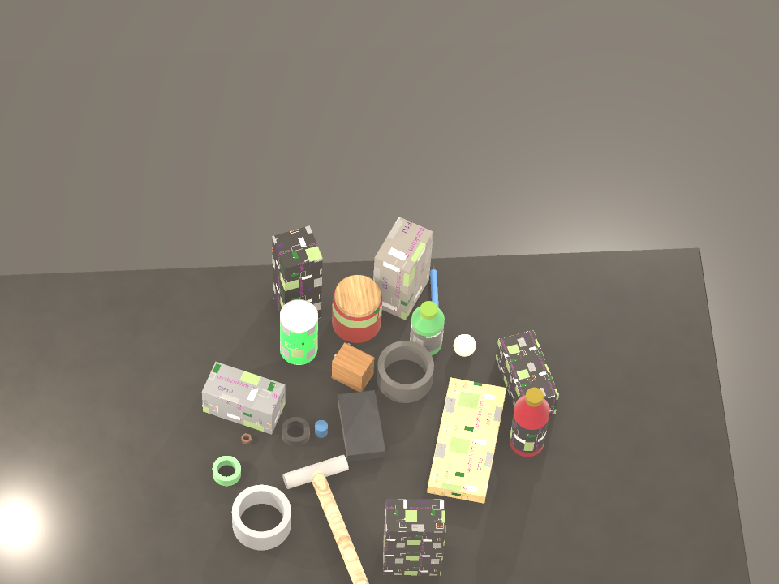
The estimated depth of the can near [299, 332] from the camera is 4.5 meters.
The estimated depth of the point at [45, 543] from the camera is 4.4 meters.
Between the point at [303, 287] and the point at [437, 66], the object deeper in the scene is the point at [437, 66].
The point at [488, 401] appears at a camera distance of 4.5 meters.
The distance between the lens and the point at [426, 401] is 4.6 meters.
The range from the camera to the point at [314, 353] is 4.6 meters.
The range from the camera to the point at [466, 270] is 4.7 meters.
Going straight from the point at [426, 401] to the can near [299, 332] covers 0.3 meters.
